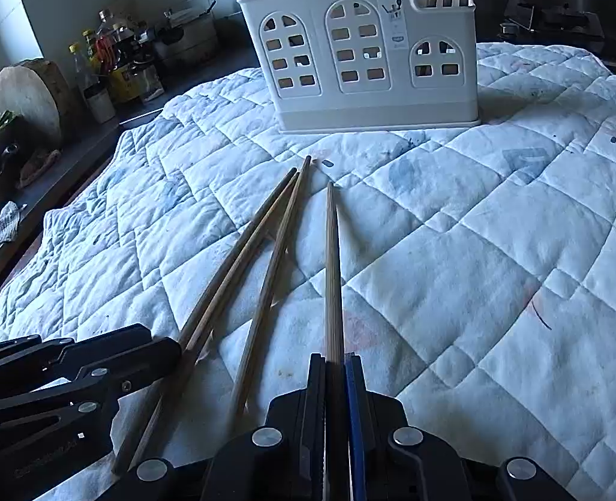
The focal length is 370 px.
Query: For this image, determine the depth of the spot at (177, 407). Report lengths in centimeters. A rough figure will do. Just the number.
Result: 16
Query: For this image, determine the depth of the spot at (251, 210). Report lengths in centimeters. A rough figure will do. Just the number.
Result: 26
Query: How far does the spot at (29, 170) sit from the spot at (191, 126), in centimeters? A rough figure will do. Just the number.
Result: 57
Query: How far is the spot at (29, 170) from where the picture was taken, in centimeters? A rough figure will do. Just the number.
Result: 70
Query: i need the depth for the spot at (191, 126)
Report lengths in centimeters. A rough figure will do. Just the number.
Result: 47
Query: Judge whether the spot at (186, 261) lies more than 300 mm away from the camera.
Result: no
